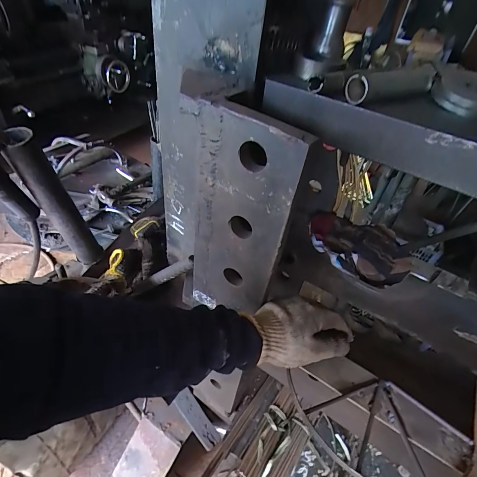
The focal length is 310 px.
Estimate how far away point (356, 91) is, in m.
0.30
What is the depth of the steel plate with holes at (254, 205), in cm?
38.5
